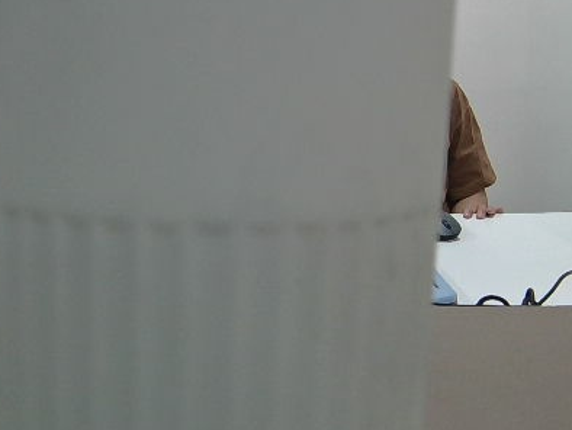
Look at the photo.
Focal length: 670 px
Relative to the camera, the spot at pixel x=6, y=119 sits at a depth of 12.8 cm.
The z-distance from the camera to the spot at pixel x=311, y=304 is 13.5 cm.
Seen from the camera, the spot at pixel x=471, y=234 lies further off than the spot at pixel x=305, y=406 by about 111.8 cm.
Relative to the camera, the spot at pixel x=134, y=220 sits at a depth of 12.2 cm.
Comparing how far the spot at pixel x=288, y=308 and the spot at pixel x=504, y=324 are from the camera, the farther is the spot at pixel x=504, y=324.
